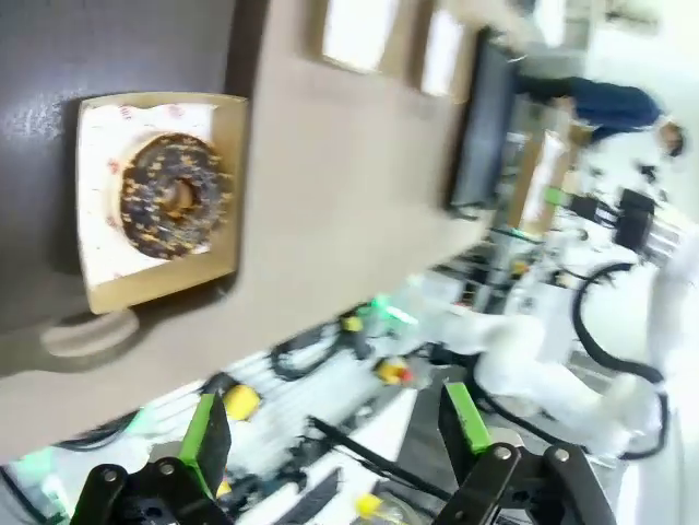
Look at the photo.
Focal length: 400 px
Please determine how far apart the chocolate donut at (176, 196) and the spot at (228, 50) are. Reply in plain English.
Somewhere around 0.131 m.
Find the real distance, not the image one, between the spot at (488, 346) and the spot at (591, 31). Reply in plain English.
~3.932 m
From where this photo was taken, how far away is the chocolate donut at (176, 196)? Reply in plain English.
0.267 m or so.
dist the spot at (99, 420) to the spot at (624, 176)? Reply in plain English.
Somewhere around 4.061 m.
Which has more distance from the camera: the spot at (624, 176) or the spot at (228, 50)? Reply in plain English.
The spot at (624, 176) is more distant.
In this image, is the spot at (557, 188) over 0.9 m away from the camera?
no
